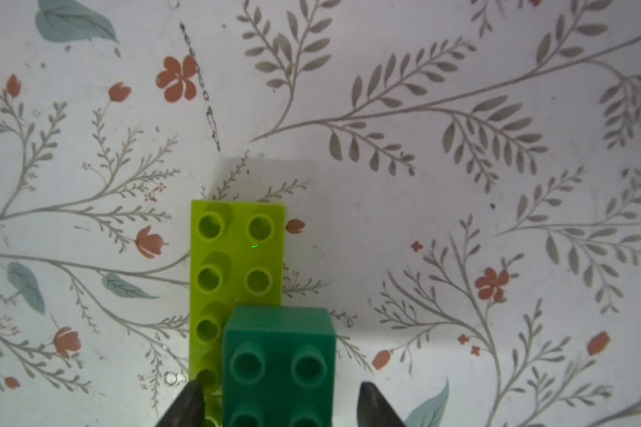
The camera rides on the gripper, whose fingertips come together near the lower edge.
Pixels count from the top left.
The lime green brick at [236, 251], left of the hand or right of it? Tell me briefly.
Hmm, left.

Lateral shift needed to align the end effector with the dark green brick at [279, 353]? Tell me briefly.
1mm to the left, approximately.

Please tell me how far I should go up or down in the tool frame to center on the dark green brick at [279, 353]. Tell me briefly.
Around 23mm up, I think.

